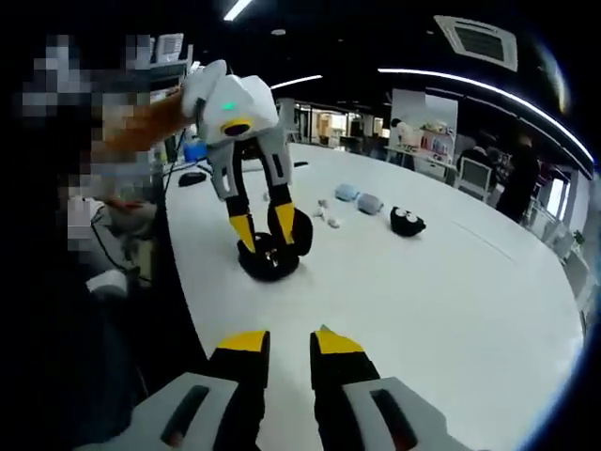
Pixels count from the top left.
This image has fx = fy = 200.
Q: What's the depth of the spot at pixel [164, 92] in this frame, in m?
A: 1.378
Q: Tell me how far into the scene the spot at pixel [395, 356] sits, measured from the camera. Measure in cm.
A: 14.2
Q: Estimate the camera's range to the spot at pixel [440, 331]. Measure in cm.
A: 15.7
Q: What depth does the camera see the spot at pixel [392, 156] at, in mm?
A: 3451
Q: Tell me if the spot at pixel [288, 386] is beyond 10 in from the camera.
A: nope
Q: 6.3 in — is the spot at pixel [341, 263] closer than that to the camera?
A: nope
